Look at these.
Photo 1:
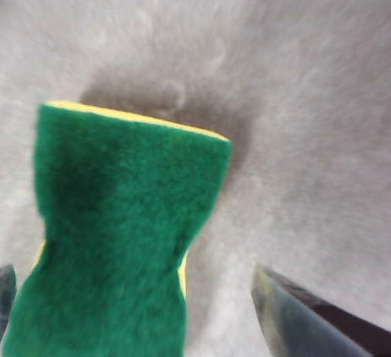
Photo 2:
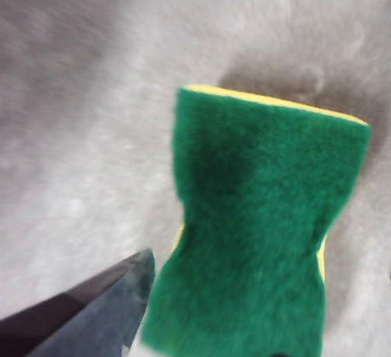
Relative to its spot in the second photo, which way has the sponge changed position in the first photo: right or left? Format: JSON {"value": "left"}
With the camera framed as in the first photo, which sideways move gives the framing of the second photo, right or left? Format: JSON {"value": "left"}
